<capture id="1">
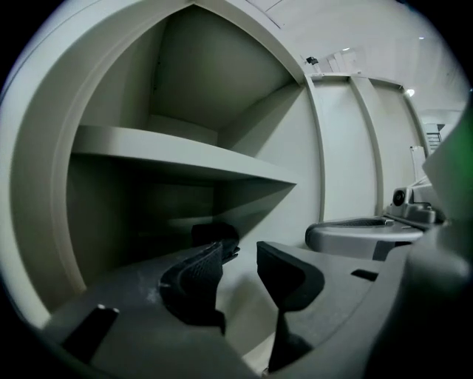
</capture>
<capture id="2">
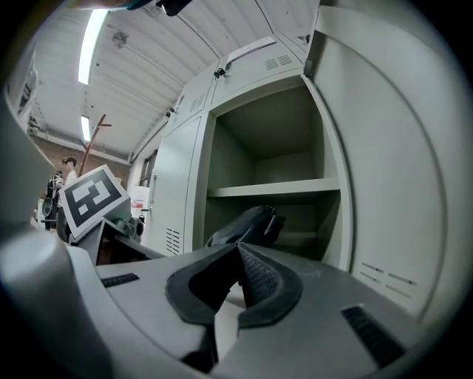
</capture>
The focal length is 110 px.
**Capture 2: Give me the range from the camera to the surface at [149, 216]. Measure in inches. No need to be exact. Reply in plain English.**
It's roughly 14 in from the lens.

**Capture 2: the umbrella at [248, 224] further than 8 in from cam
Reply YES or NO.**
NO

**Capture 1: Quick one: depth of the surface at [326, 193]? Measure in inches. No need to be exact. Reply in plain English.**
Maybe 6 in.

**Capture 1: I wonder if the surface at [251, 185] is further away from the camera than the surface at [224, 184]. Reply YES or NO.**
NO

